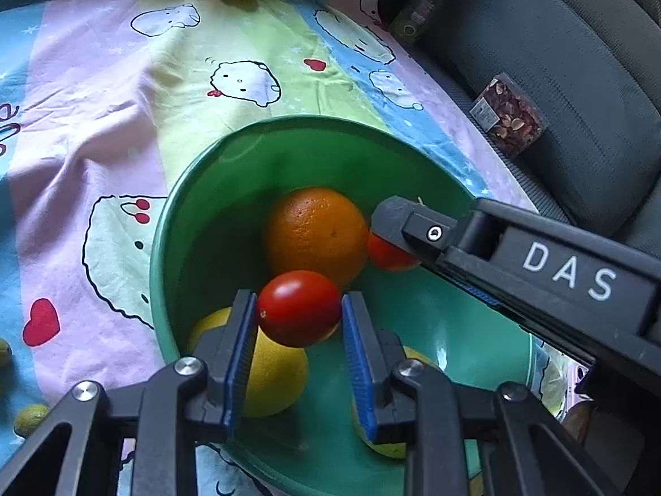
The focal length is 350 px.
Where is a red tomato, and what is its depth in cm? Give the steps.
Pixel: (299, 311)
Edges: (300, 270), (300, 348)
Span in the image = 348 − 270 = 78 px
Real span ≈ 2.8 cm
Depth = focal length × real span / span in the image = 350 × 2.8 / 78 = 12.6 cm
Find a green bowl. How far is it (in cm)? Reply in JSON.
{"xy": [182, 207], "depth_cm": 13.4}
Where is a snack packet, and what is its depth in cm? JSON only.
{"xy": [510, 116], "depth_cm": 48.7}
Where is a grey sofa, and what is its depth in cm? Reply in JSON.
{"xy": [558, 31], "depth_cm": 48.1}
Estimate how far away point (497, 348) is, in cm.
17.6
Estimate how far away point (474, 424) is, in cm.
6.3
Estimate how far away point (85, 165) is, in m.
0.172
